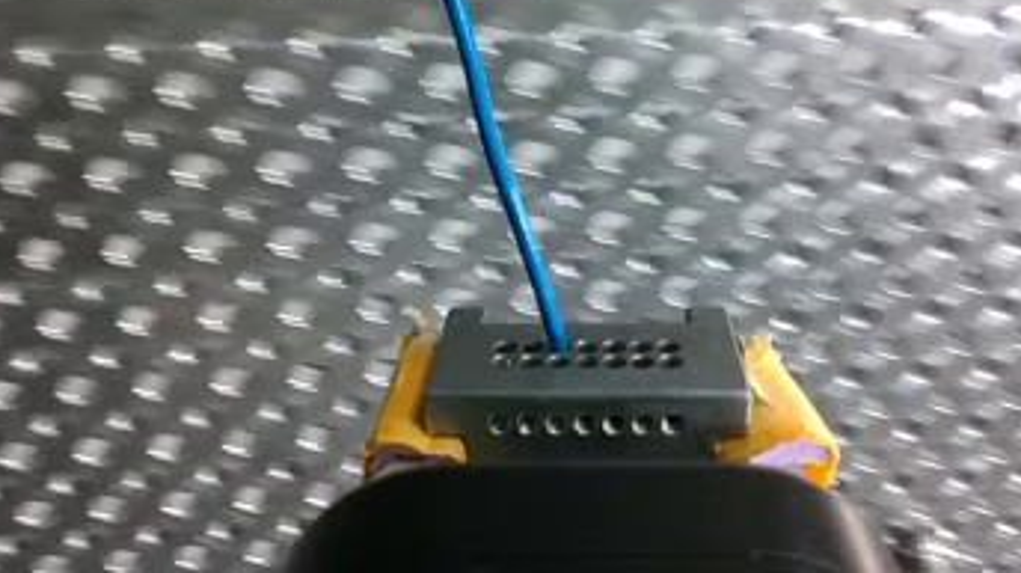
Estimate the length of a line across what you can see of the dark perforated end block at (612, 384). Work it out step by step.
True span: about 4.1 cm
Opposite edges: (428, 384), (746, 384)
Span in the image = 746 - 428 = 318 px
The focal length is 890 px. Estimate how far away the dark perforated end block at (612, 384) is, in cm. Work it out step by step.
Depth = focal length * true span / span in the image = 890 * 4.1 / 318 = 11.5 cm
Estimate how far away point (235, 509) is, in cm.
25.8
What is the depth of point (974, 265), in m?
0.244
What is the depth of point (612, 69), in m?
0.213
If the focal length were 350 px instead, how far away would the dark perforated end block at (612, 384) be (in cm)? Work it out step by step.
Depth = focal length * true span / span in the image = 350 * 4.1 / 318 = 4.5 cm
